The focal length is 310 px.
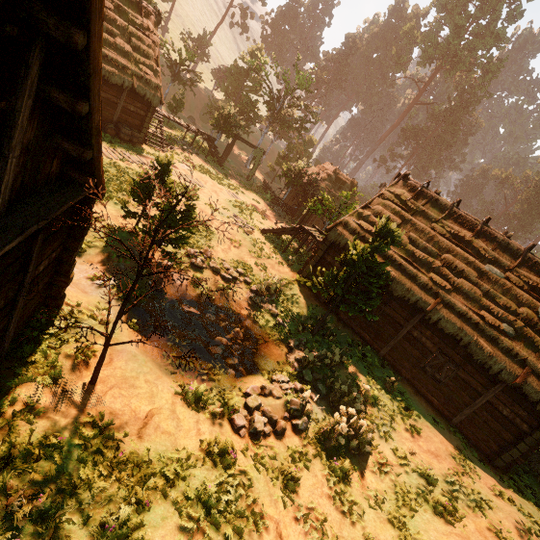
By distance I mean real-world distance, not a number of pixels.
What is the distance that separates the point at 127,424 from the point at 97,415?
2.23 ft

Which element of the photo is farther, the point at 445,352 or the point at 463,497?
the point at 445,352

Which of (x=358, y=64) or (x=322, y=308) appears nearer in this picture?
(x=322, y=308)

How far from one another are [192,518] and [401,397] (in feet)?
34.0

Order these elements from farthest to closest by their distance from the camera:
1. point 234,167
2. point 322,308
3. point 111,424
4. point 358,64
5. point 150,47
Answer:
point 358,64
point 234,167
point 150,47
point 322,308
point 111,424

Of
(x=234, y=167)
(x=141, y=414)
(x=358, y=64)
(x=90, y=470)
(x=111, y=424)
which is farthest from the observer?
(x=358, y=64)

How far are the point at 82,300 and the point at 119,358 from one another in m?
2.16

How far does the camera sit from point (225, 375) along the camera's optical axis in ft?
34.0

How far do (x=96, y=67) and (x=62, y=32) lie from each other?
0.78 m

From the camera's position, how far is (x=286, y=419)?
9.67 metres

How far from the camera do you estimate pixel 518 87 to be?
267ft

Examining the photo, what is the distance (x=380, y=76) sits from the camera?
68741 mm

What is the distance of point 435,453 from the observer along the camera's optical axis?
11.1m

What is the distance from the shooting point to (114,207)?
13817 mm

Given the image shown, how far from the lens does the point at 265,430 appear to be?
8784 mm

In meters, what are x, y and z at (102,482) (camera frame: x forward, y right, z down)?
(5.66, -3.16, 4.02)

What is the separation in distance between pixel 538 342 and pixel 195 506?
1417cm

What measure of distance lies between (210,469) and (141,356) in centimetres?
357

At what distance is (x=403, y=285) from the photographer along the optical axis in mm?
14341

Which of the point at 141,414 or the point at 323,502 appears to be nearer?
the point at 141,414

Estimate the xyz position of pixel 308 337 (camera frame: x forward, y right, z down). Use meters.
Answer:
(14.18, 1.78, 3.14)

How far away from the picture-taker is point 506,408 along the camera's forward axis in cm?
1243

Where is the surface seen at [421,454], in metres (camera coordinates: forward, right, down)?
(10.77, 5.35, 6.56)
